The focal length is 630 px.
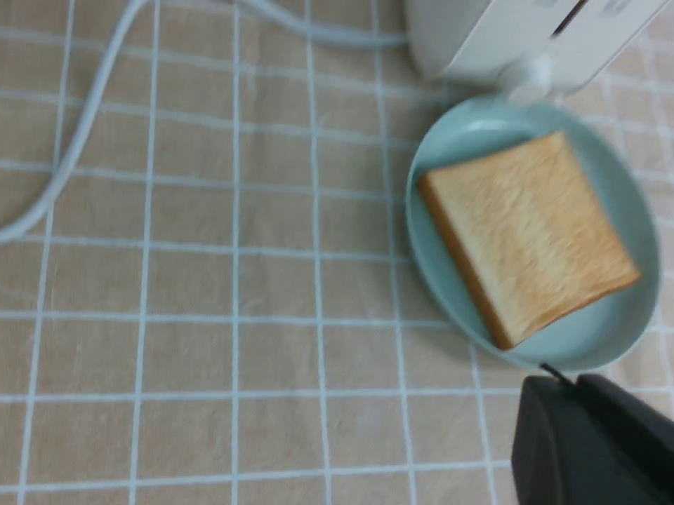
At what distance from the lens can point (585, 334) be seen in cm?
40.7

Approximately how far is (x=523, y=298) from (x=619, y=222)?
0.127 m

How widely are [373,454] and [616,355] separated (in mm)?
162

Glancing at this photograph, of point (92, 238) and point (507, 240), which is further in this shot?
point (507, 240)

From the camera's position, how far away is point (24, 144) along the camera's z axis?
0.323 metres

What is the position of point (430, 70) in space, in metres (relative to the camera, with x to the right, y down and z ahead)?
(0.059, -0.116, 0.407)

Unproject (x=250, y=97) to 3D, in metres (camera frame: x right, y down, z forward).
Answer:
(-0.052, -0.094, 0.385)

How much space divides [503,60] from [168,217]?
0.733 feet

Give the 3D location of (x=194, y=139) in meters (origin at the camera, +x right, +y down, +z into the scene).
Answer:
(-0.081, -0.064, 0.361)

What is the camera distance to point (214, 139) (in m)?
0.366

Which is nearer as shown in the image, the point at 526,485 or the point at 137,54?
the point at 526,485

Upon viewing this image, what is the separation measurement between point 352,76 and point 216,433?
24.3 centimetres

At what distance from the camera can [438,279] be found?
385 millimetres

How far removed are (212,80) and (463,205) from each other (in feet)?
0.549

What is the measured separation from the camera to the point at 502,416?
0.378 metres

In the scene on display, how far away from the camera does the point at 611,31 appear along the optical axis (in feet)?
1.259

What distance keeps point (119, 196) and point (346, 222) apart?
13.0 centimetres

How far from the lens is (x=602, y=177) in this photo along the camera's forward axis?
1.510ft

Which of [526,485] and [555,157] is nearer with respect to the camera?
[526,485]

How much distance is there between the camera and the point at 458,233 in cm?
37.5

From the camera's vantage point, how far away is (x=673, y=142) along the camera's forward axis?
0.538 meters

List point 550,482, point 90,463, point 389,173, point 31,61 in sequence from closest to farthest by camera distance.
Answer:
point 550,482 → point 90,463 → point 31,61 → point 389,173

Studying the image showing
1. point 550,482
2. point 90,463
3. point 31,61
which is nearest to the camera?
point 550,482
